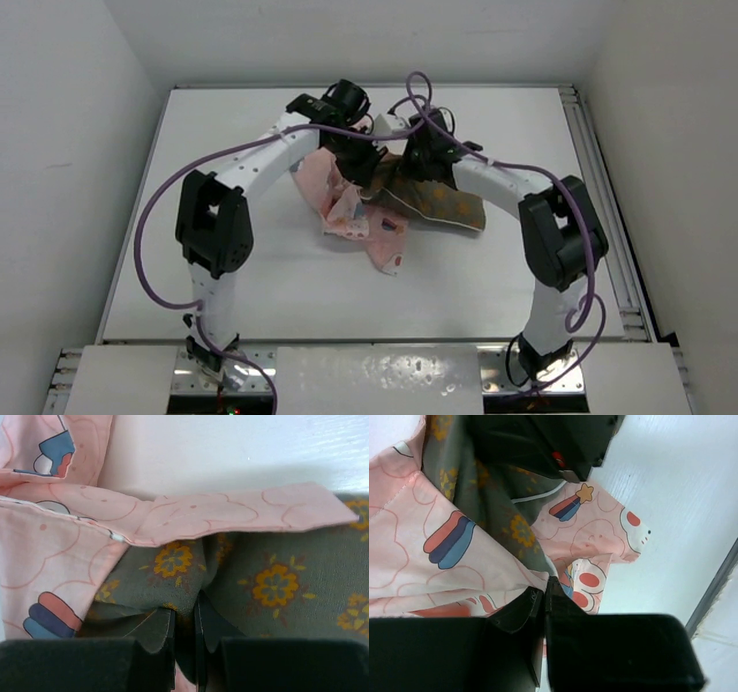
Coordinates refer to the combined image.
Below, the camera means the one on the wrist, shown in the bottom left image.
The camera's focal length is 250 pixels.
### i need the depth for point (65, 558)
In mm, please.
It's roughly 149 mm from the lens.

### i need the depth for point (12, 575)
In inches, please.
Maybe 5.9 in.

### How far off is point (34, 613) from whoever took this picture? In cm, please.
Around 14.6 cm.

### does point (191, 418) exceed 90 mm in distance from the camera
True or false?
True

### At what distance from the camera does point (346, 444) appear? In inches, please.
Somewhere near 6.7 in.

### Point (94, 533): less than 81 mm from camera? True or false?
False

